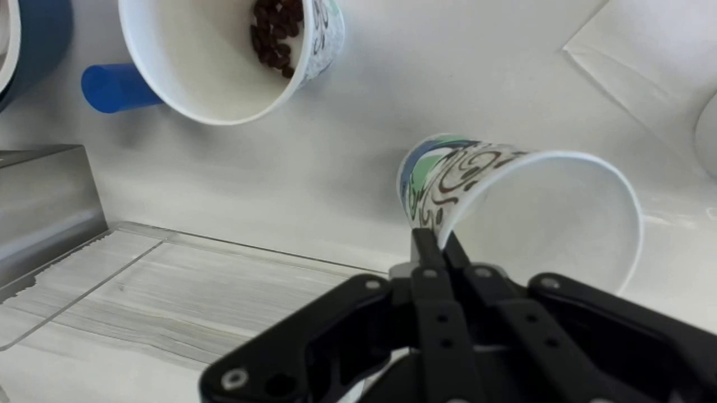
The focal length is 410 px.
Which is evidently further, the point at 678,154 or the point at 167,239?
the point at 167,239

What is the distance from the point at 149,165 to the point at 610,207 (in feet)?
1.076

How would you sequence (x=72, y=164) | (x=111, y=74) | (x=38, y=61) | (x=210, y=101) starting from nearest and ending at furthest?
1. (x=210, y=101)
2. (x=111, y=74)
3. (x=38, y=61)
4. (x=72, y=164)

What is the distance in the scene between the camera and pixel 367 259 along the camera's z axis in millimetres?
328

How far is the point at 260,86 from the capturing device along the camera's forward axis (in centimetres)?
24.5

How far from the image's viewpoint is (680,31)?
0.762 feet

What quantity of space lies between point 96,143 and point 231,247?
142 millimetres

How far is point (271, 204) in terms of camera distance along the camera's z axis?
0.329m

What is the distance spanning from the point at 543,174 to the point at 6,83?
312 mm

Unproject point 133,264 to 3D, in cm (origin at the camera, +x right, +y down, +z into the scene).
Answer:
(-17.4, 4.6, 31.4)

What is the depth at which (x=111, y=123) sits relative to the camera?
33.4cm

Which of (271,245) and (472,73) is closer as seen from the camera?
(472,73)

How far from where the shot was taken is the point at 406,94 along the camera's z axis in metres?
0.276

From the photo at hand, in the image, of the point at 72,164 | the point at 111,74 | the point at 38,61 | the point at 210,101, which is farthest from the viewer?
the point at 72,164

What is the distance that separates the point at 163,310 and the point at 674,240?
343 mm

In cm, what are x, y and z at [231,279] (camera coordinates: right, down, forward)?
(-9.7, 5.7, 30.8)

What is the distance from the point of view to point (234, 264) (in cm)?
32.6

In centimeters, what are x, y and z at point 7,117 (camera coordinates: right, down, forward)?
(-30.7, -7.5, 35.6)

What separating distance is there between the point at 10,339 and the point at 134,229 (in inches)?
4.96

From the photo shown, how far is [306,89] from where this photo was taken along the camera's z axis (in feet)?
0.948

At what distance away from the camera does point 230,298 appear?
0.948 feet

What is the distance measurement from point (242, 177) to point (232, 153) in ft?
0.065

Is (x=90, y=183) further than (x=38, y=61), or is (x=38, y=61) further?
(x=90, y=183)
